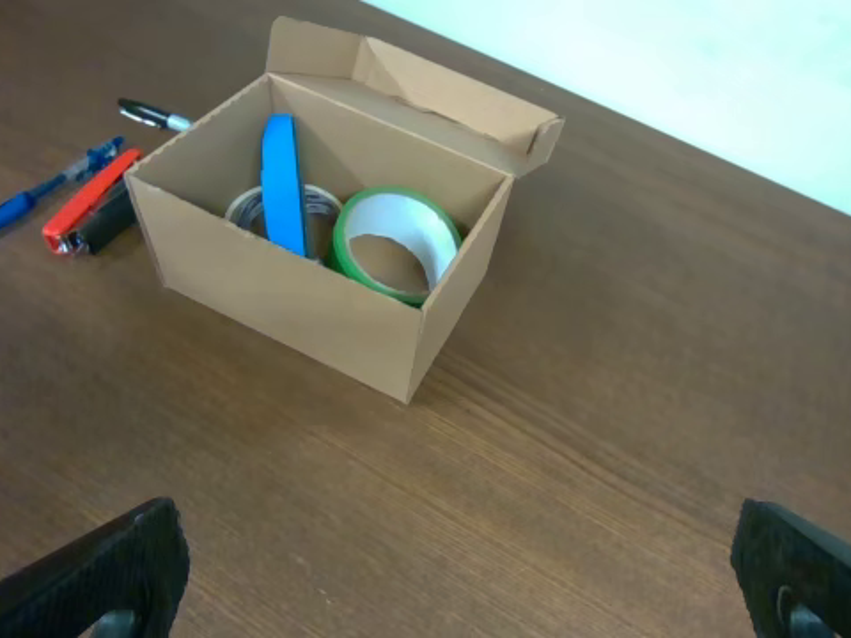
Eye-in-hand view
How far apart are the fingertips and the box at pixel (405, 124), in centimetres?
Around 35.9cm.
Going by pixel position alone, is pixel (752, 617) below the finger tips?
Yes.
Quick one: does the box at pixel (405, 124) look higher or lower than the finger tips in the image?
Higher.
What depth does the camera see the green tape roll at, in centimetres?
Around 41.2cm.
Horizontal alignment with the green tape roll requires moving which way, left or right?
Left.
